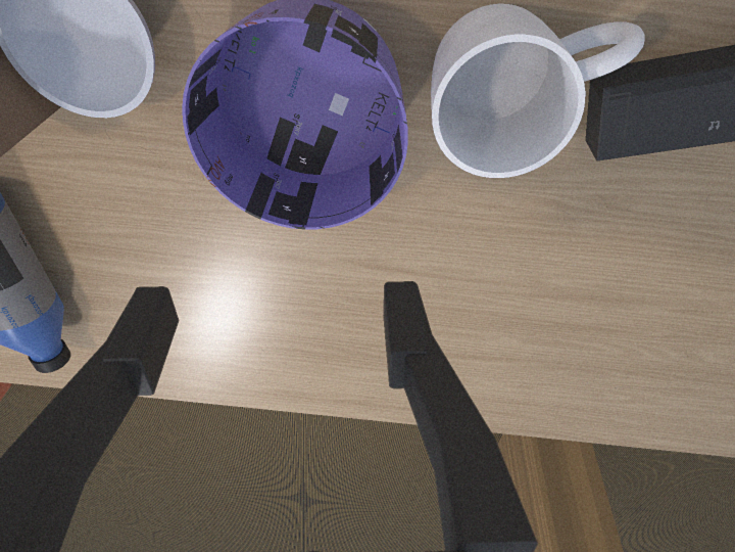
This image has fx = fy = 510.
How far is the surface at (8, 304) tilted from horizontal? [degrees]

39°

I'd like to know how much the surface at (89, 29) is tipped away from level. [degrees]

0°

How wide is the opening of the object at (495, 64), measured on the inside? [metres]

0.07 meters

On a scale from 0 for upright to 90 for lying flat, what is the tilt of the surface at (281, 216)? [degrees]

4°

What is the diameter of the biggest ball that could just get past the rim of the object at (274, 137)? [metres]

0.11 meters

